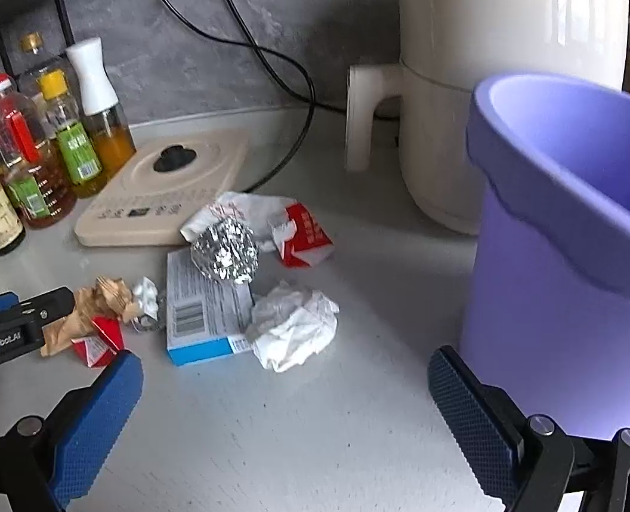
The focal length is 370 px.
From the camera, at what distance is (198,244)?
24.8cm

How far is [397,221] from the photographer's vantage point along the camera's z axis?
33.9cm

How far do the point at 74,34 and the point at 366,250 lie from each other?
51.0 centimetres

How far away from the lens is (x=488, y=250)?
156 millimetres

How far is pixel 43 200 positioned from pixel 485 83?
1.573 feet

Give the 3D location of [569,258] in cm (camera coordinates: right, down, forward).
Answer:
(7.1, 0.1, 8.4)

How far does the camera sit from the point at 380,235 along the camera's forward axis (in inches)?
12.81

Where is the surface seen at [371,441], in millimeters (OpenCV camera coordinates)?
(35, 107, 192)

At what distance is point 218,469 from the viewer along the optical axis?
0.598 feet

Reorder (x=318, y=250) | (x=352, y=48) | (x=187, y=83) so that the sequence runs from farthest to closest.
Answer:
(x=187, y=83) → (x=352, y=48) → (x=318, y=250)

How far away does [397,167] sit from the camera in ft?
1.35

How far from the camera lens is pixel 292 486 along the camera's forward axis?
0.570 feet

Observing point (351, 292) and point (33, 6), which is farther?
point (33, 6)

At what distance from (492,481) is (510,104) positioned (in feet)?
0.56

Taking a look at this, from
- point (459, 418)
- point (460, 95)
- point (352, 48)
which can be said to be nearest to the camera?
point (459, 418)

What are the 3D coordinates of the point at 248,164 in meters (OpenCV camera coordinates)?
(-0.081, -0.113, 0.439)

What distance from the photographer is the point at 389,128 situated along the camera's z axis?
456mm

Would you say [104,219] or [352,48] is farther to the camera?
[352,48]

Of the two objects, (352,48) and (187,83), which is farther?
(187,83)

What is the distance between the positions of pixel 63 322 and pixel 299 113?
373 mm

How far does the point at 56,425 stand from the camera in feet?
0.20

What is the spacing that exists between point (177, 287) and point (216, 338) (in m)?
0.06

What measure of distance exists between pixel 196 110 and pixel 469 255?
1.322 feet
